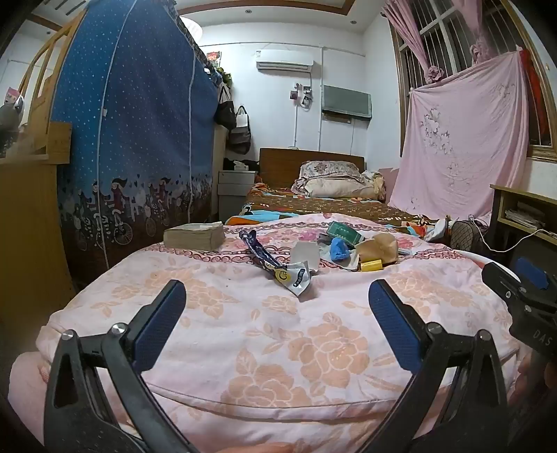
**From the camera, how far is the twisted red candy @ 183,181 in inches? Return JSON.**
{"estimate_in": null}

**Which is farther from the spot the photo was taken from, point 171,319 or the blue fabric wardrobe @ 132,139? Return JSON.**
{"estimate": "blue fabric wardrobe @ 132,139"}

